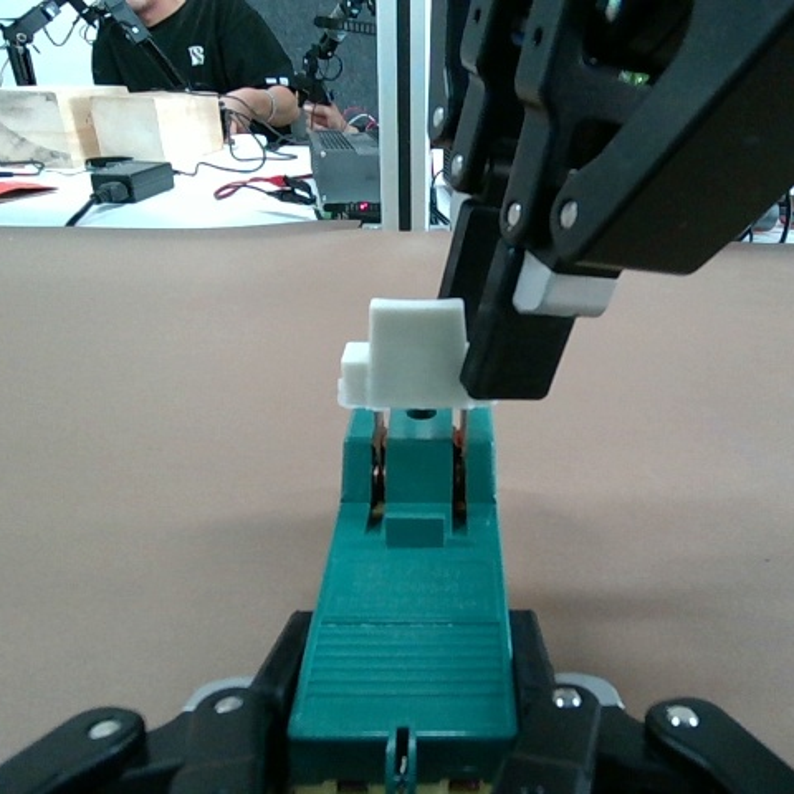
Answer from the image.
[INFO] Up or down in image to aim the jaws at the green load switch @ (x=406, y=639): Up
